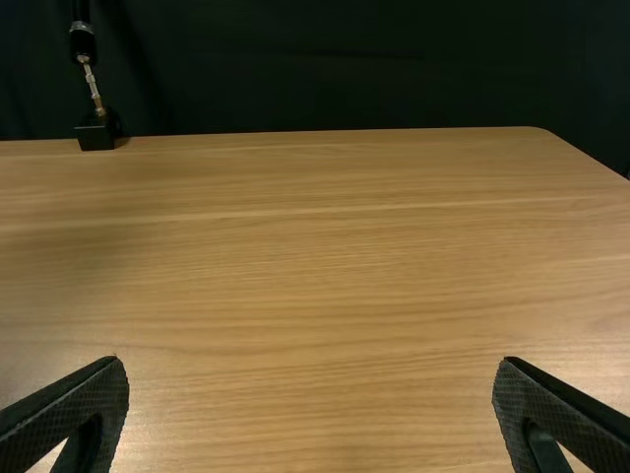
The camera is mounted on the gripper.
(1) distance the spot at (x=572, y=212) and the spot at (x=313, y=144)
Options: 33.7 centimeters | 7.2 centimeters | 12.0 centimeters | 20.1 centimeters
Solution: 33.7 centimeters
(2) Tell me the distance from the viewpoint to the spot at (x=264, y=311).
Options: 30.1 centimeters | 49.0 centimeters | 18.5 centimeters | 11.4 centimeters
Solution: 30.1 centimeters
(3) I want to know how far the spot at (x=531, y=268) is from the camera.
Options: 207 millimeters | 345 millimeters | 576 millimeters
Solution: 345 millimeters
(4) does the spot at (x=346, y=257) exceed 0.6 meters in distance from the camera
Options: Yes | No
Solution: No
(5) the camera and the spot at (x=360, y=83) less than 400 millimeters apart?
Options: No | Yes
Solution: No
